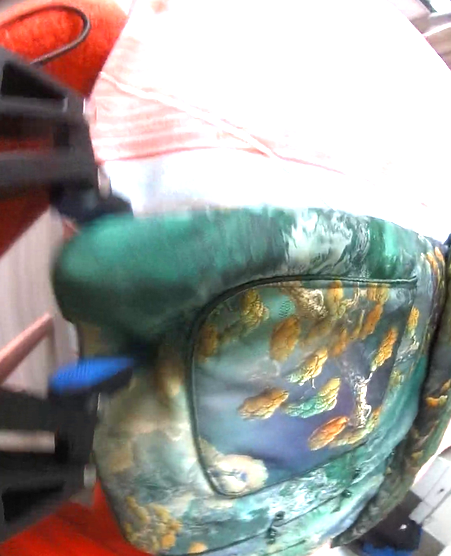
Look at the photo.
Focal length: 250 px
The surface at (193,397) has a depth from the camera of 0.095m.
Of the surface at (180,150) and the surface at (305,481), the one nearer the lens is the surface at (180,150).
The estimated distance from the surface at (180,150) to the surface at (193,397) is 0.104m.
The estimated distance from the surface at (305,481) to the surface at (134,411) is 0.132m.
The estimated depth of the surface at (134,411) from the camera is 0.095m.
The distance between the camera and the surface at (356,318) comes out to 0.108m.
